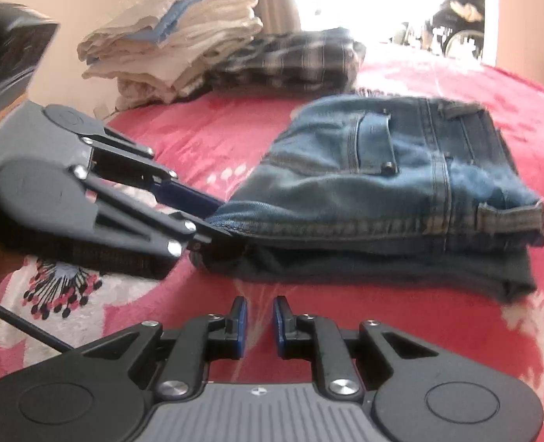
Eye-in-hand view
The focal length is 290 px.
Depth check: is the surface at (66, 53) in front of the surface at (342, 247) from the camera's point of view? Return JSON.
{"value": false}
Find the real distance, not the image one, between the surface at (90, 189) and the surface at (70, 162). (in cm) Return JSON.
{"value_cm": 2.3}
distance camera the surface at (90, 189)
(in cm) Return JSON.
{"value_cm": 11.9}
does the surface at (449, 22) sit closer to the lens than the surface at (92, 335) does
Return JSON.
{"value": false}
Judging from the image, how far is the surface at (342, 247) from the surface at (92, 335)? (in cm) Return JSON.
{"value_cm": 18.2}
